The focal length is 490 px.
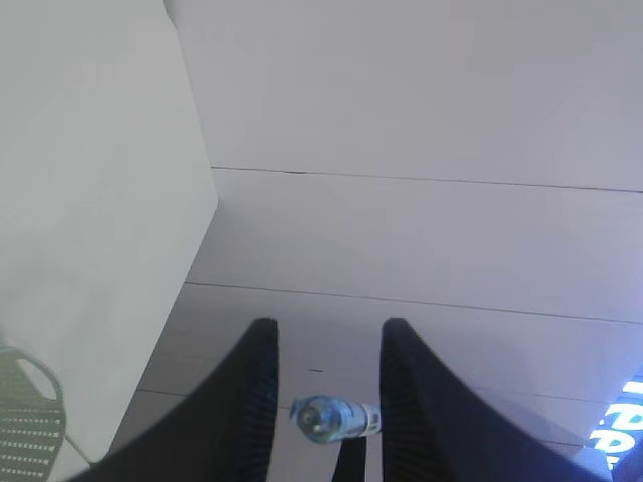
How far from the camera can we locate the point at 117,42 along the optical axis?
27.75 inches

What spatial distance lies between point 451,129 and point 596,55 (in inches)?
10.20

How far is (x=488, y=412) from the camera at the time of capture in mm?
80

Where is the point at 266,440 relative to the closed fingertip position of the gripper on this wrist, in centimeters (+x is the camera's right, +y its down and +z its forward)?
(-1.4, 1.3, -1.9)

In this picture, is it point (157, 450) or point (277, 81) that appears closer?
point (157, 450)

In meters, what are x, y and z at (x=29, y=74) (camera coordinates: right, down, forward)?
(-0.316, -0.162, 0.539)

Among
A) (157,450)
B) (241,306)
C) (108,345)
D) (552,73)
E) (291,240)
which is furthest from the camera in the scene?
(241,306)

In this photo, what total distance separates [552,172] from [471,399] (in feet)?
3.307

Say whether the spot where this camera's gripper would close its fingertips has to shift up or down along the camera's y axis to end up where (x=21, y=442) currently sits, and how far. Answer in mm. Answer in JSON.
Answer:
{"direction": "down", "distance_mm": 176}

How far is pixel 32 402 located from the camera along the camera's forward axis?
474mm

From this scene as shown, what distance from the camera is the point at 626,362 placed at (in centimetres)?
135.6

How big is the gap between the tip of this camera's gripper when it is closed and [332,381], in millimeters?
1598

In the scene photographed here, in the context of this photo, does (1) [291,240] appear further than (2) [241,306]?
No

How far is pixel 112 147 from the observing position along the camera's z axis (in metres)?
0.709

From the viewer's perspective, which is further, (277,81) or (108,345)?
(277,81)

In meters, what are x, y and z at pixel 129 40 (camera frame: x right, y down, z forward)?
(-0.286, -0.272, 0.738)

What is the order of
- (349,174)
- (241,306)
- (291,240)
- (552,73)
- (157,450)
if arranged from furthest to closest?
(241,306), (291,240), (349,174), (552,73), (157,450)

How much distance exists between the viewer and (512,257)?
3.788 feet

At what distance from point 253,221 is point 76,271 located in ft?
1.887

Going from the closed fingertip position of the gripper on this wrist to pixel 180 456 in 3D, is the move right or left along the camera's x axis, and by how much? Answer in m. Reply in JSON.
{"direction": "left", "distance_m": 0.021}

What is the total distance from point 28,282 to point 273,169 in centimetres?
59.6

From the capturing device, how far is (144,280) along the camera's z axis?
0.825 metres

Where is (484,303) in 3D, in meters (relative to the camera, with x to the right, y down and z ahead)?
(0.417, 0.204, 1.274)

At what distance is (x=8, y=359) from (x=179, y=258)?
54.4 cm

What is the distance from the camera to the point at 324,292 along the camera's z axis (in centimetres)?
133.7

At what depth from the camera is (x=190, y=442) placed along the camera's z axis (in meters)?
0.070

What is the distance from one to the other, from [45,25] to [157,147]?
0.993 feet
